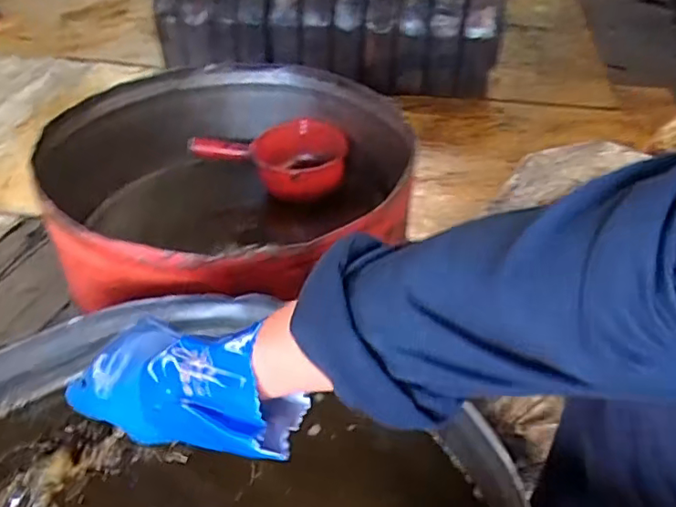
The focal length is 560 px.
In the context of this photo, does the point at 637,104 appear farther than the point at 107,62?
No

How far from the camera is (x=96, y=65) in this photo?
1812 millimetres

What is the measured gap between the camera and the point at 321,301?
35.1cm

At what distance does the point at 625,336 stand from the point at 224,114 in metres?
0.975

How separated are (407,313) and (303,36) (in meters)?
1.506

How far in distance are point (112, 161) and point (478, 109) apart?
97.1cm

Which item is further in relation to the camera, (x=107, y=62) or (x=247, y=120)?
(x=107, y=62)

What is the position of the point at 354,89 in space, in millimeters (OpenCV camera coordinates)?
(30, -300, 1025)

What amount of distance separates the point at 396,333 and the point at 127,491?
34.0 cm

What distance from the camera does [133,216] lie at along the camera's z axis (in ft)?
3.333

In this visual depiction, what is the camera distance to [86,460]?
527 millimetres

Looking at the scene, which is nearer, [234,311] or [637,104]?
[234,311]

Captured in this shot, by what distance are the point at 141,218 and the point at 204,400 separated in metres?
0.695

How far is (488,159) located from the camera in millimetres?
1402

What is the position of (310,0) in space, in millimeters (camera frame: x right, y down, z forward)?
(-78, -723, 1601)

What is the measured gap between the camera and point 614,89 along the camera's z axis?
4.962 feet

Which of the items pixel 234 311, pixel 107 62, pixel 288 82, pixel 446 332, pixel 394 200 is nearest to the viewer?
pixel 446 332

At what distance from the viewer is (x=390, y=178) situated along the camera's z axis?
1108 mm

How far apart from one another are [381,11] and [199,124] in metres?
0.699

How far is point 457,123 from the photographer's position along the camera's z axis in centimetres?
150.5

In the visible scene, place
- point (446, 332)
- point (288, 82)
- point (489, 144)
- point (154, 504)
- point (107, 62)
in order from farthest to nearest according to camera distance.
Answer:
point (107, 62), point (489, 144), point (288, 82), point (154, 504), point (446, 332)

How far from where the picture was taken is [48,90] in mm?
1744

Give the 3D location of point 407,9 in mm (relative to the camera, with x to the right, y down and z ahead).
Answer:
(185, -652, 1498)
